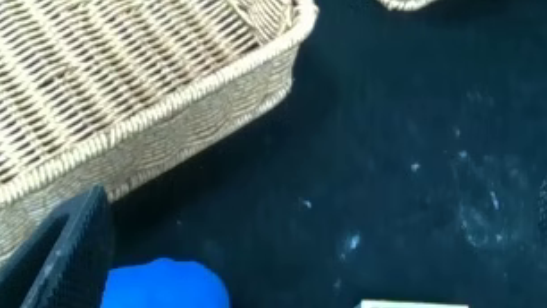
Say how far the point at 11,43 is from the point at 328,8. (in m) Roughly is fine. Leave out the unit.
0.21
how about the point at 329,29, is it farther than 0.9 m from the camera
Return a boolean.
False
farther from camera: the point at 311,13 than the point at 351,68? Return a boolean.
False
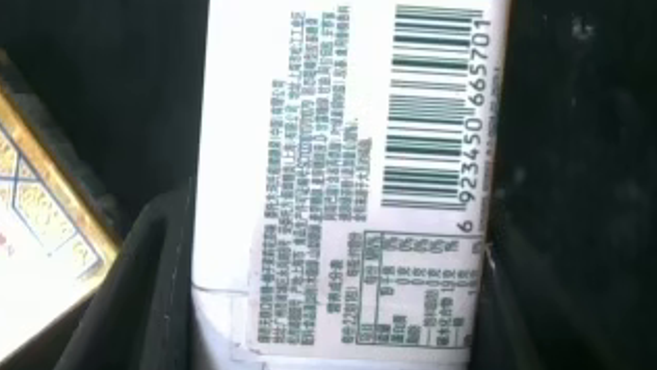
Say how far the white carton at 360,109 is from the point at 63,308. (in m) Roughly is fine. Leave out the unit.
0.09
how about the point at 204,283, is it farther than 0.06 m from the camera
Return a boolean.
True
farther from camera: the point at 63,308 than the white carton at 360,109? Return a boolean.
True
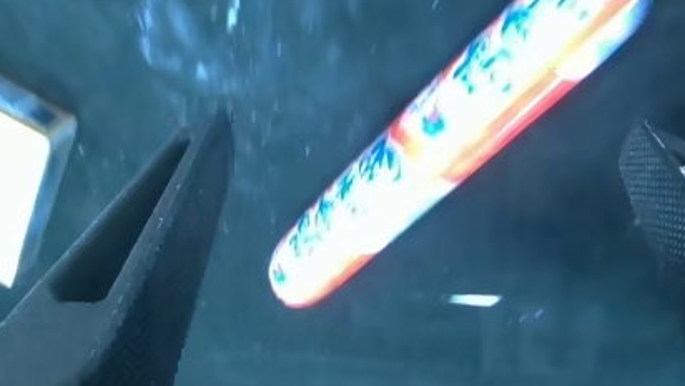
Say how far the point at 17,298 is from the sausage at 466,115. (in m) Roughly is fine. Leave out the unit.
0.26
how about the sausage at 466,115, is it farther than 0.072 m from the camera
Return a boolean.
True
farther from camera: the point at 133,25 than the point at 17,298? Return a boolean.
False
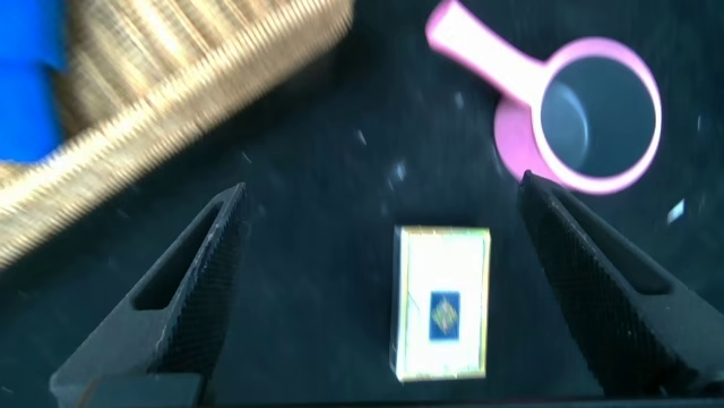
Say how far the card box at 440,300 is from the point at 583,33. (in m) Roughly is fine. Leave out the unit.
0.23
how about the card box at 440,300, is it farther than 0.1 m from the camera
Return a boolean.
True
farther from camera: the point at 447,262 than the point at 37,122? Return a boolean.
True
